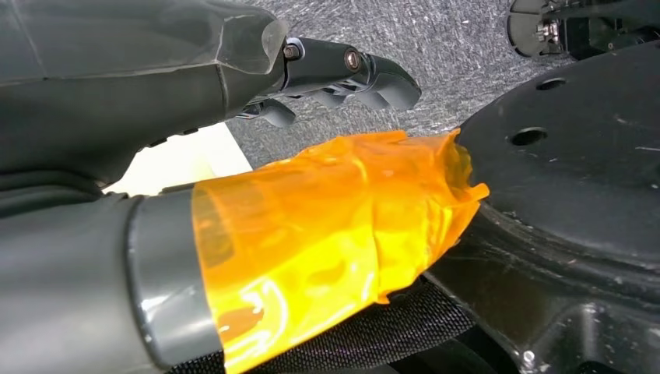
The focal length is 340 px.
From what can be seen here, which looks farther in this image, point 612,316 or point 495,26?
point 495,26

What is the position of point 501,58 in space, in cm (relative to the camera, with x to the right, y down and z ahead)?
(35.5, -27.1, 69.0)

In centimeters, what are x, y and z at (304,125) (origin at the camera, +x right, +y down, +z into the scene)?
(-8.6, -22.2, 116.6)

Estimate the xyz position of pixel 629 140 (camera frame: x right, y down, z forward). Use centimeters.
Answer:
(6.9, -1.1, 7.7)

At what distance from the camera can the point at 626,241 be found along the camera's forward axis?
61mm

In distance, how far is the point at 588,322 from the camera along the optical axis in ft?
0.202

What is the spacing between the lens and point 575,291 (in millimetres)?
63

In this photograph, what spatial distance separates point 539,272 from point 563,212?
0.046 ft

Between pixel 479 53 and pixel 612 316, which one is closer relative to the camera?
pixel 612 316

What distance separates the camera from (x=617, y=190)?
6.8cm

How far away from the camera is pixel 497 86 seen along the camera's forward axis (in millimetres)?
729

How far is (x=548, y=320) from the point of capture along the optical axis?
63 millimetres

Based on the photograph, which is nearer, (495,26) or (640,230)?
(640,230)

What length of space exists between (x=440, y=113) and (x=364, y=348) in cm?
83.6

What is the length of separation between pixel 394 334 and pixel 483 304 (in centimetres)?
2.4

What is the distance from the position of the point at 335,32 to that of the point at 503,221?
881 mm

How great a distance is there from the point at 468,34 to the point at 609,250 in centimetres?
75.5

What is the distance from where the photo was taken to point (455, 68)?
75.6 cm

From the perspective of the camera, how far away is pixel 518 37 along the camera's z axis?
63.0cm

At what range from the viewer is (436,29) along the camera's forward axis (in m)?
0.726
